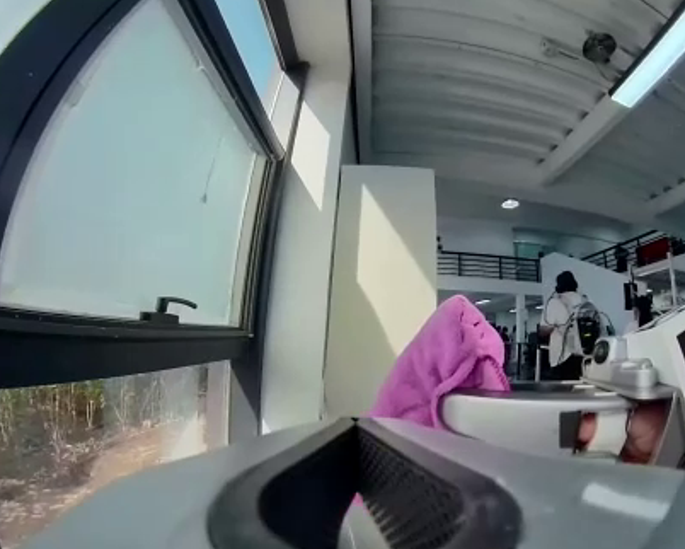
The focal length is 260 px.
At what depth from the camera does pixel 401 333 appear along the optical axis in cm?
90.1

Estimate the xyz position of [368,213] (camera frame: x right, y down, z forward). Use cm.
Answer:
(10.6, -24.6, 102.8)

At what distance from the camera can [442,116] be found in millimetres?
1890

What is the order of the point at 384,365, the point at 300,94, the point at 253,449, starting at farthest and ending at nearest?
the point at 300,94
the point at 384,365
the point at 253,449

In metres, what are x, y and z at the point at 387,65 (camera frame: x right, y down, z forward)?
(0.295, -1.452, 1.514)

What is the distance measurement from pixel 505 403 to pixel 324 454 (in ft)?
0.283

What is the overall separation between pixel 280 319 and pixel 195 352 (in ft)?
1.182

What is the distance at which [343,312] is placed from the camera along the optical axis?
954mm

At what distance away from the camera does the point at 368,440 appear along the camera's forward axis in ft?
0.287

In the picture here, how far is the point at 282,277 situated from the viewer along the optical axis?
3.311 feet

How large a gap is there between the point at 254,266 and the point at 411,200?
675 mm

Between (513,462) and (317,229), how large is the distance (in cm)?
103.0

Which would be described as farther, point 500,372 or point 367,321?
point 367,321

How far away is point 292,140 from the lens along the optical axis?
116.5 cm

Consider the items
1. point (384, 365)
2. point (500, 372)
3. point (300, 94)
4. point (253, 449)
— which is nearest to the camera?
point (253, 449)

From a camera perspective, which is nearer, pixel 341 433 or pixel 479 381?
pixel 341 433

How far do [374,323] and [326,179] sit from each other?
25.43 inches

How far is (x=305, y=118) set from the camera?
1.207 m

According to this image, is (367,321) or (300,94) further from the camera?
(300,94)

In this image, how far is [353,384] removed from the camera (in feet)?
2.919

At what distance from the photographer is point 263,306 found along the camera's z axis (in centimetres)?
96.6

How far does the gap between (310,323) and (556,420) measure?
0.906 meters

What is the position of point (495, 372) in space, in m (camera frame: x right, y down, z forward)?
(0.086, 0.054, 0.125)
